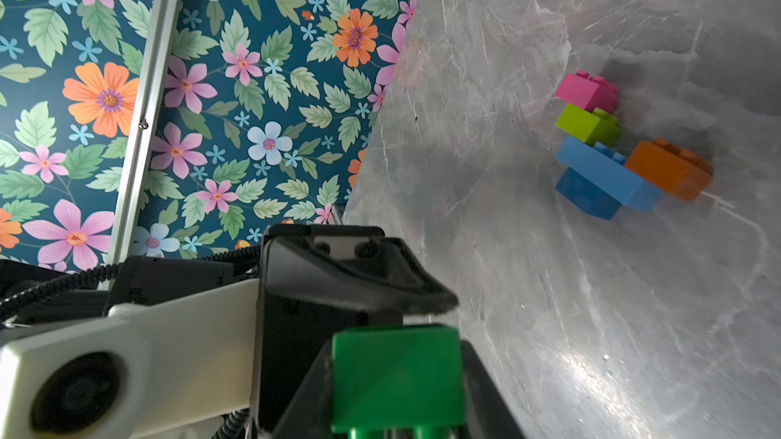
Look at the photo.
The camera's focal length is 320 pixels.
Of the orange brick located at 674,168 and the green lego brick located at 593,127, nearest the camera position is the orange brick.
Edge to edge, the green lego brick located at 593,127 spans 27mm.
